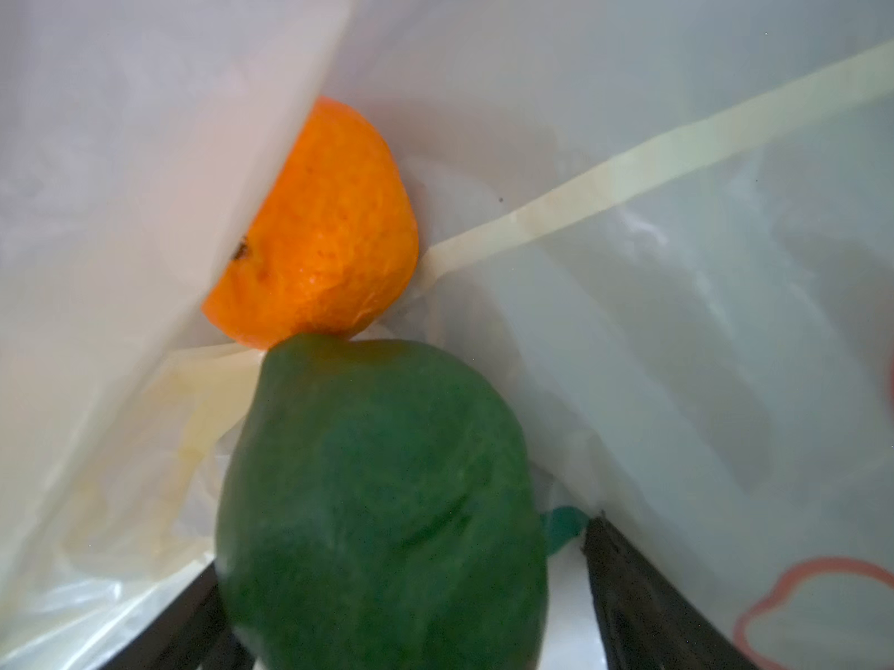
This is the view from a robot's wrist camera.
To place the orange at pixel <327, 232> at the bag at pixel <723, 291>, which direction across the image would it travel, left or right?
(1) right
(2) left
1
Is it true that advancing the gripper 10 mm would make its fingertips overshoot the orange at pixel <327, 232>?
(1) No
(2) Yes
1
